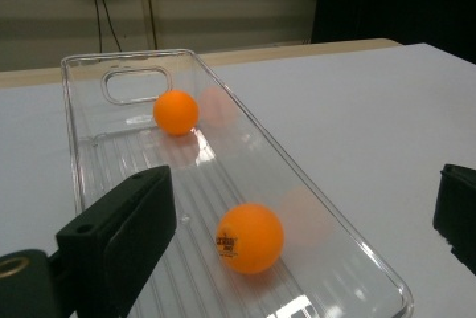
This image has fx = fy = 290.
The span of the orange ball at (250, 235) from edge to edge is 3.8cm.
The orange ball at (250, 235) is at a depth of 15.3cm.
